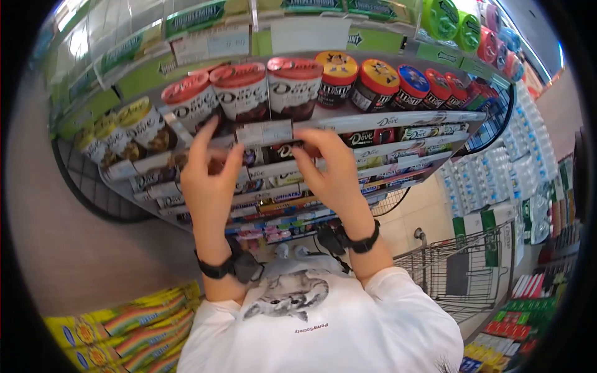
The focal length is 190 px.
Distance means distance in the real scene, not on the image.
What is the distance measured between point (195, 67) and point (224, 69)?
32mm

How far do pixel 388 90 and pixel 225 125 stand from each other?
24.0cm

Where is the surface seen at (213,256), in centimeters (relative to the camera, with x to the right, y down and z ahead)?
(-11.5, 11.1, 22.8)

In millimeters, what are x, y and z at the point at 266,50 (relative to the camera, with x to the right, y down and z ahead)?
(-30, -123, 158)

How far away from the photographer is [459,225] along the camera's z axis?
1.276m

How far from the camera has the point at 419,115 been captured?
0.279 meters

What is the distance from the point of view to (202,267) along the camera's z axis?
9.48 inches

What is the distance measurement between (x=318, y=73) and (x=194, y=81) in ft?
0.428

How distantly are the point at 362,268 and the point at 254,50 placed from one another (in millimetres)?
385

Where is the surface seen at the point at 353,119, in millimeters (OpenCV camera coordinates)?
(85, -84, 273)

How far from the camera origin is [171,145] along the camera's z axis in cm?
22.5

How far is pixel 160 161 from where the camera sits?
228 millimetres

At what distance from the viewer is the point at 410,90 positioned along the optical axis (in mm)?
236

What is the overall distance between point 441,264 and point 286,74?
4.299 feet

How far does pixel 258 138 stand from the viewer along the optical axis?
0.249 meters

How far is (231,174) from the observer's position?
0.669 ft

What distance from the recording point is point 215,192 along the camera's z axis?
0.648 ft

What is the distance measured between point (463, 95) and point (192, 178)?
490 millimetres
